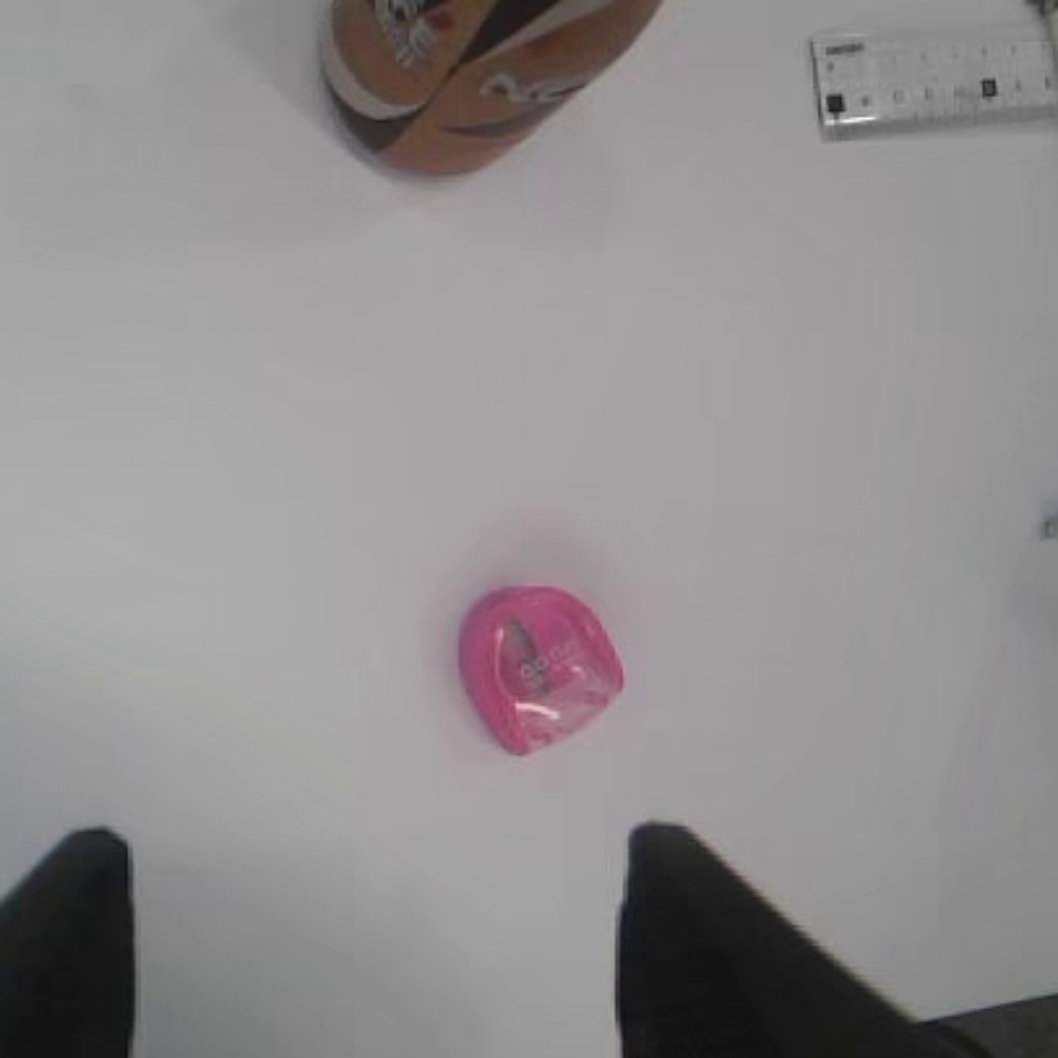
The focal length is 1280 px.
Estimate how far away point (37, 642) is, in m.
0.301
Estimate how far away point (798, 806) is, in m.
0.363
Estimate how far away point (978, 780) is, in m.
0.382
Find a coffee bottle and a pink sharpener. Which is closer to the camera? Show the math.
Coffee bottle: pixel (444, 84), depth ≈ 28.0 cm
Pink sharpener: pixel (538, 652), depth ≈ 32.4 cm
Comparison: 28.0 < 32.4
Closer to the camera: coffee bottle
